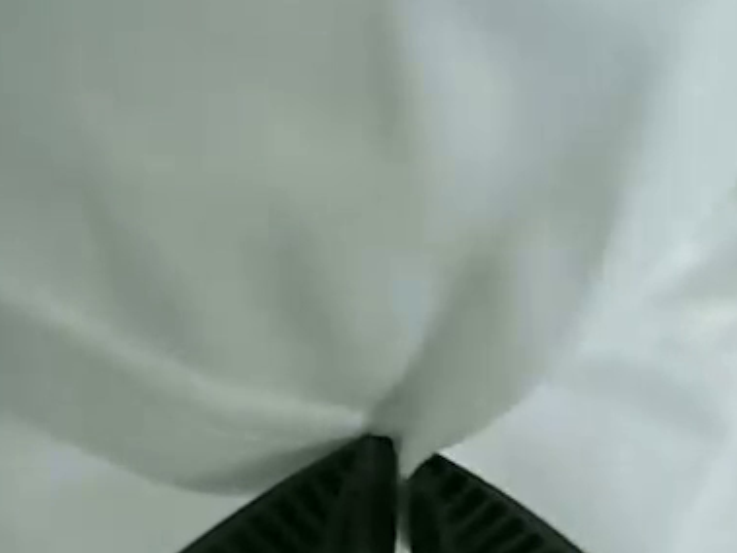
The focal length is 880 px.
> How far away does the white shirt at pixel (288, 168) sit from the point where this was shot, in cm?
11.9 cm
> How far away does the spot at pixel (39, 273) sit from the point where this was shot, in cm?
12.6 cm
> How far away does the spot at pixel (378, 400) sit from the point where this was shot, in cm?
12.5 cm
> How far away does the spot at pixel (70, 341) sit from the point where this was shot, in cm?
12.9 cm
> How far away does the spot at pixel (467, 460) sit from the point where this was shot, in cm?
12.6 cm
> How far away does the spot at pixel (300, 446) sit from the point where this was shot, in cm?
12.8 cm
